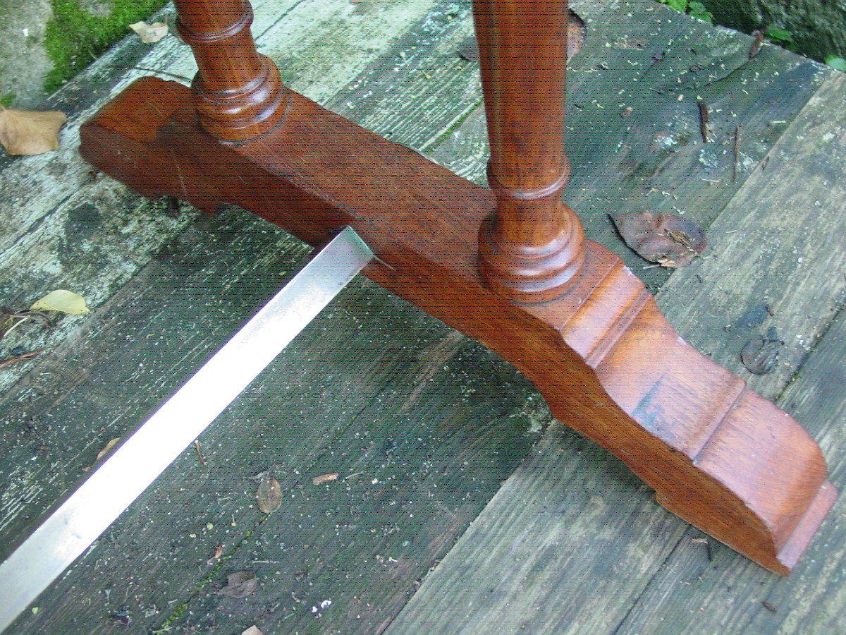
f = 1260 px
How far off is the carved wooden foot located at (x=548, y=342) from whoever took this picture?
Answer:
0.612m
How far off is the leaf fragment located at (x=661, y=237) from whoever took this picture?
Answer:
0.734m
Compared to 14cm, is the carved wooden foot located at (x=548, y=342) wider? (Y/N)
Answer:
N
